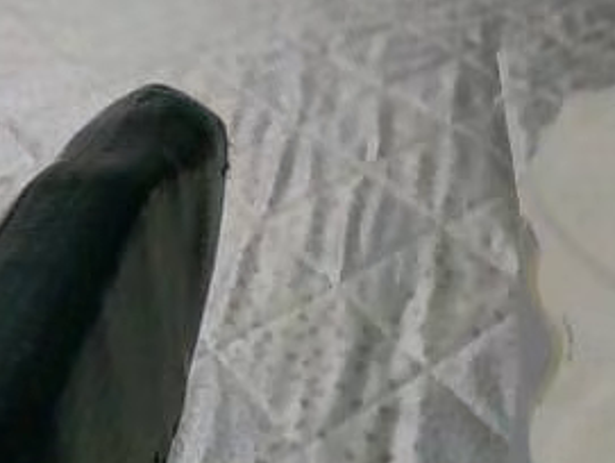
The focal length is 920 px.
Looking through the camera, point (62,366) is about 0.065 m away.
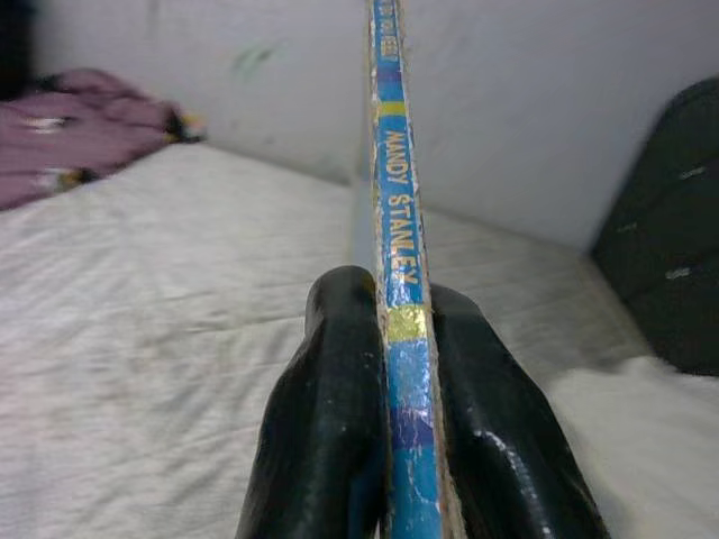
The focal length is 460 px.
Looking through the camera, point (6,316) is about 0.633 m away.
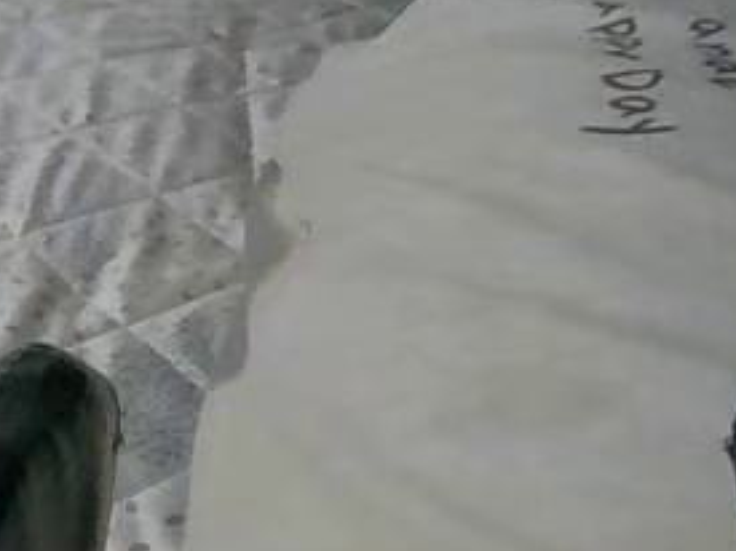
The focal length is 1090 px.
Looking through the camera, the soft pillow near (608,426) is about 0.285 m away.
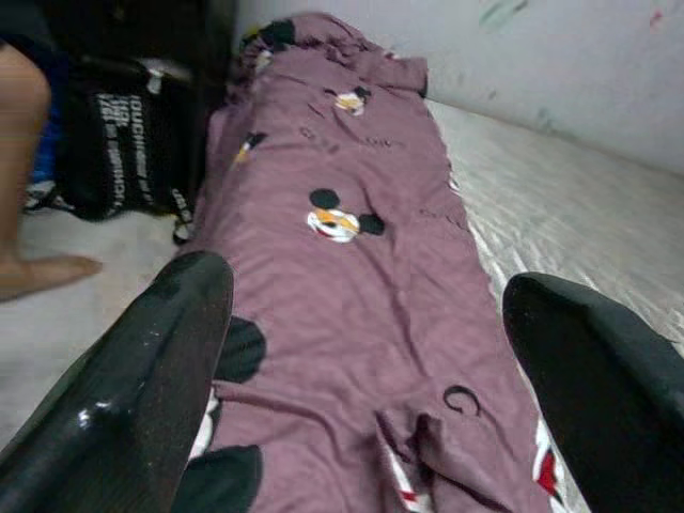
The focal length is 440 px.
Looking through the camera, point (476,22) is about 1.235 m away.
